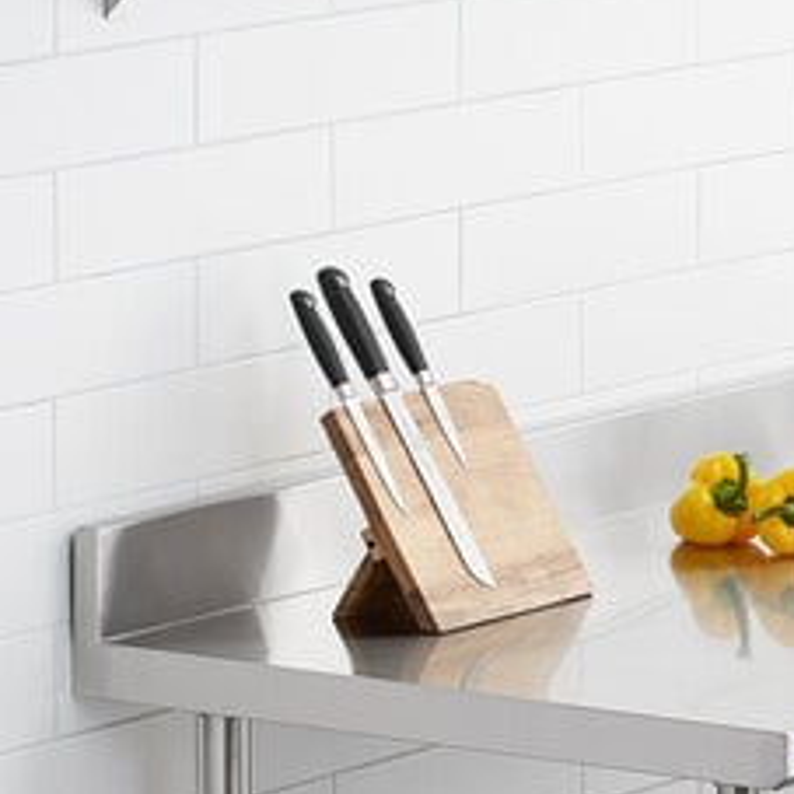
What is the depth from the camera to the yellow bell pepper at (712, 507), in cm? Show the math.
Opposite edges: (715, 452), (715, 551)
Actual size across the view ~ 10.1 cm
Size in the image = 551 - 452 = 99 px
Focal length ~ 6750 px
Distance = focal length * actual size / size in the image = 6750 * 10.1 / 99 = 688.6 cm
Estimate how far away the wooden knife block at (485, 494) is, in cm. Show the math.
Opposite edges: (344, 587), (592, 585)
Actual size across the view ~ 23.2 cm
Size in the image = sqrt((592 - 344)**2 + (587 - 585)**2) = 248 px
Distance = focal length * actual size / size in the image = 6750 * 23.2 / 248 = 631.5 cm
